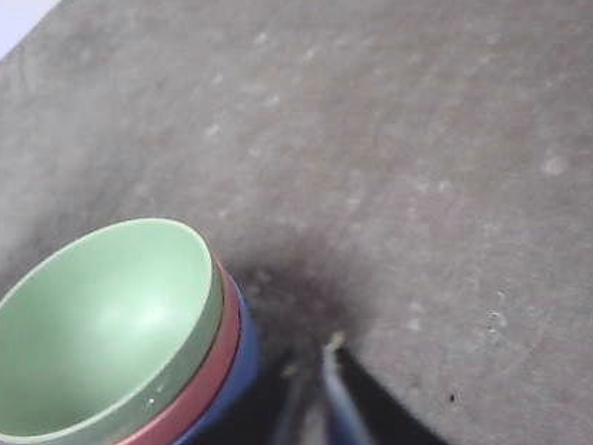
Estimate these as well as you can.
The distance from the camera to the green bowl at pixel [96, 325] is 435 mm.
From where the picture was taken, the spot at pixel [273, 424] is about 94 mm away.
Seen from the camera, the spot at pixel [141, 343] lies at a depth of 444 mm.
